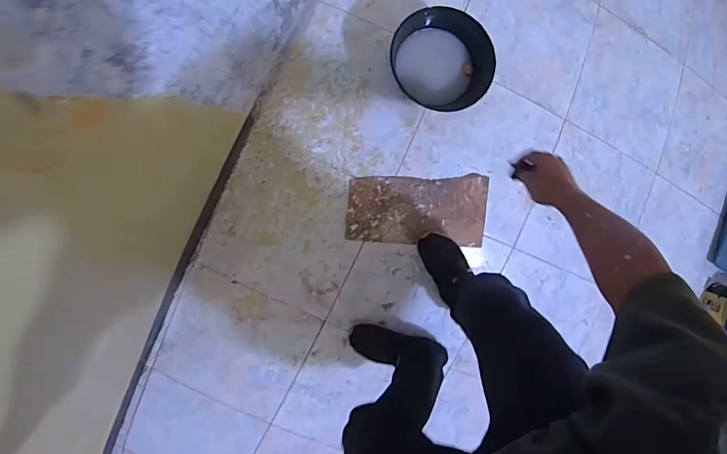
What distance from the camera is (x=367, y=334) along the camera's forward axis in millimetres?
1202

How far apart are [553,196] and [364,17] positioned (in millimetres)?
749

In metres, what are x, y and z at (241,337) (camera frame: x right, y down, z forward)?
(-0.330, 0.318, 1.221)

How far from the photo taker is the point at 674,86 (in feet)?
3.82

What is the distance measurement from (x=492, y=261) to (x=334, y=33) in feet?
2.43

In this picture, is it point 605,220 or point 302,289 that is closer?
point 605,220

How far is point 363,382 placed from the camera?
1263 mm

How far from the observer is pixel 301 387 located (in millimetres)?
1262

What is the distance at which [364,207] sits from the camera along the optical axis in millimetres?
1179

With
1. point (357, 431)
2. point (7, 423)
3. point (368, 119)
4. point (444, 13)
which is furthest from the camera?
point (368, 119)

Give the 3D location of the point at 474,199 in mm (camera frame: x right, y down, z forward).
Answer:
(295, -68, 1193)

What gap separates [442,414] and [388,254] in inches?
21.09

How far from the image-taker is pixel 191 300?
1.19 m

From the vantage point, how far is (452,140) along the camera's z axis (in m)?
1.17

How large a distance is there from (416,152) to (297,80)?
1.181 ft

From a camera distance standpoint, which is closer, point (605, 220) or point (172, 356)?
point (605, 220)

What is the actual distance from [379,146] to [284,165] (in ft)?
0.82

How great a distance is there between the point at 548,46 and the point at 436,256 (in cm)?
66.2

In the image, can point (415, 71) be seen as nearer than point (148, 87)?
No

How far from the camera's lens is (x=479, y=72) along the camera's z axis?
0.97 meters

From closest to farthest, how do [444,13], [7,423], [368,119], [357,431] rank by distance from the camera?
1. [7,423]
2. [357,431]
3. [444,13]
4. [368,119]

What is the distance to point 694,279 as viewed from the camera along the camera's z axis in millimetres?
1254

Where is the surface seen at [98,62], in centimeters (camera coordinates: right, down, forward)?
(-24.1, -14.2, 34.3)
